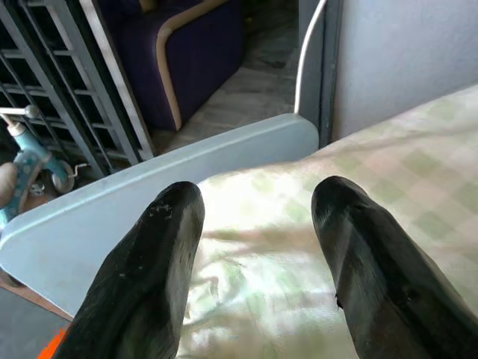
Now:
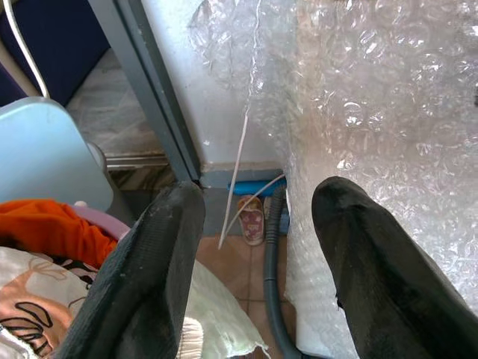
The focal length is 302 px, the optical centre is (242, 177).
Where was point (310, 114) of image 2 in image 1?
out of view
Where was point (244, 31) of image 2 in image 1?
out of view
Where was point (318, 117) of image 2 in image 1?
out of view
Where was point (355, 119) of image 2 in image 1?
out of view
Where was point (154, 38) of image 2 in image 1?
[332, 76]
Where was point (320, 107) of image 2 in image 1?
out of view
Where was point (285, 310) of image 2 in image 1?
out of view
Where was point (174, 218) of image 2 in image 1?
on the gripper
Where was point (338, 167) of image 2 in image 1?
out of view
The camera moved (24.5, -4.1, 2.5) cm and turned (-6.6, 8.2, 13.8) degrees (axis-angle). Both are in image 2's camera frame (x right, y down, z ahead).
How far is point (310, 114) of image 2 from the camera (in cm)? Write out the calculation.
Same point in image 1: out of view, so can't triangulate
Depth by eye ≈ 13.1 cm
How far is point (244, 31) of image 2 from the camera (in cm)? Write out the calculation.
Same point in image 1: out of view, so can't triangulate
Depth by eye ≈ 12.4 cm
